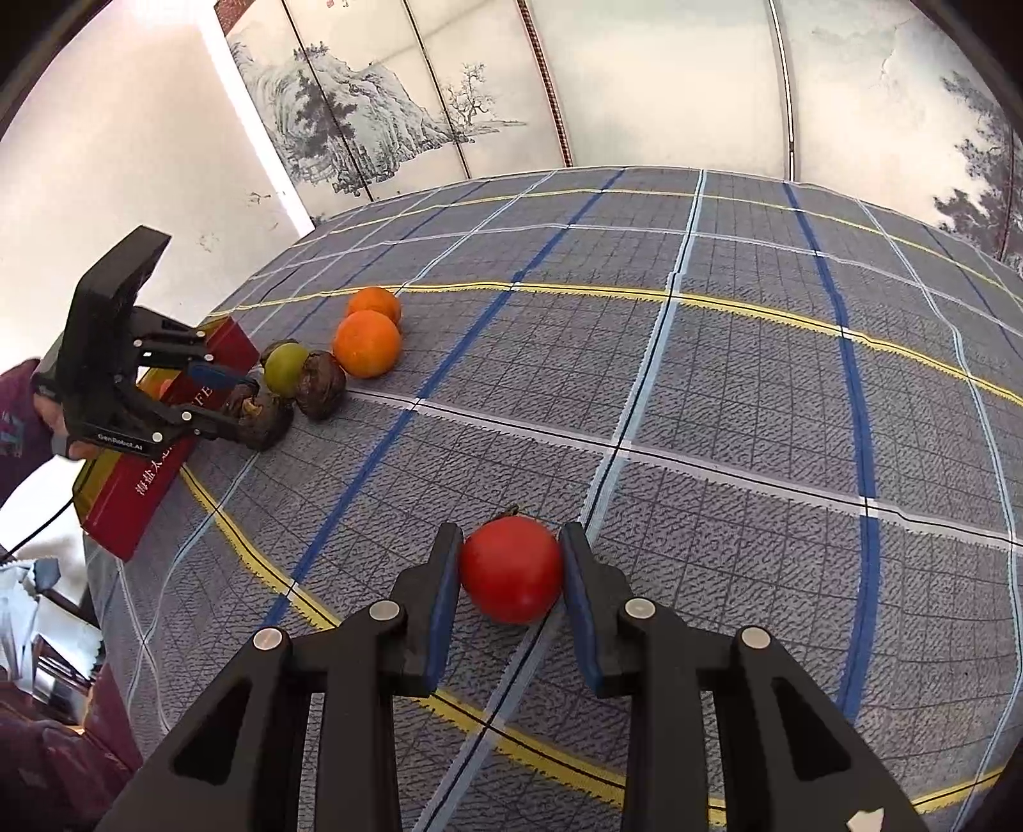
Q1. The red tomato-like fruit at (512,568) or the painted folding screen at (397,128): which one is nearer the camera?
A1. I'd say the red tomato-like fruit.

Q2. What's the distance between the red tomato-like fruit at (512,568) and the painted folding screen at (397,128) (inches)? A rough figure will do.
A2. About 58 inches, straight-line.

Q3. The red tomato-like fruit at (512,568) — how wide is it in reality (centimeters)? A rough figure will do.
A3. Around 3 centimeters, I'd say.

